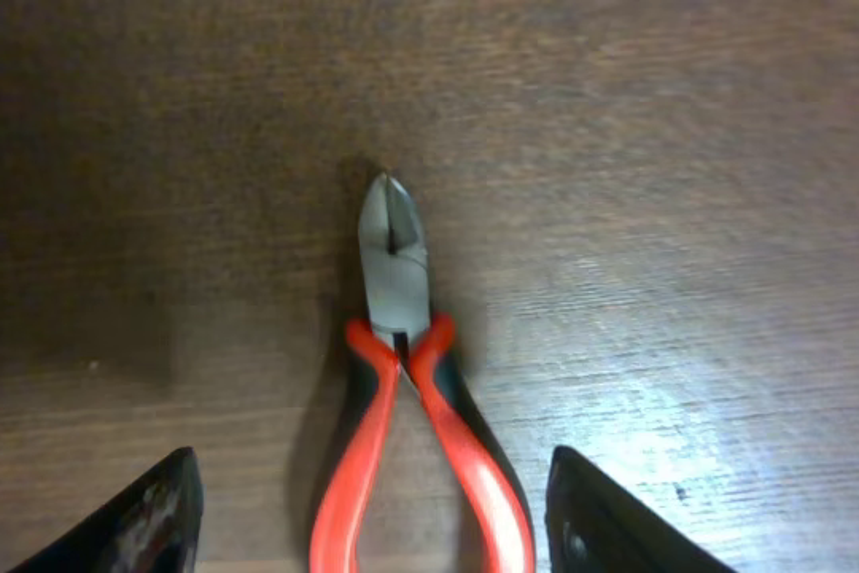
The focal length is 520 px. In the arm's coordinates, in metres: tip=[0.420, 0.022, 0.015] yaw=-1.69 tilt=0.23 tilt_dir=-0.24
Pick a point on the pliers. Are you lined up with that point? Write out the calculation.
Pliers: at (401, 341)
Going straight down, the gripper lands at: (377, 433)
Offset right in the picture ≈ 0.006 m
Offset up in the picture ≈ 0.020 m
Picture right, in the arm's axes = (cos(yaw), sin(yaw)) = (cos(-1.69), sin(-1.69)) = (-0.119, -0.993)
Picture up, in the arm's axes = (-sin(yaw), cos(yaw)) = (0.993, -0.119)
Move = offset right × picture right + offset up × picture up = 0.006 × (-0.119, -0.993) + 0.020 × (0.993, -0.119) = (0.019, -0.008) m
New position = tip + move = (0.420, 0.022) + (0.019, -0.008) = (0.439, 0.014) m
Length of the move = √(0.019² + (-0.008)²) = 0.021 m
Lined up (within 0.02 m)? 0.021 ≥ 0.02, so no
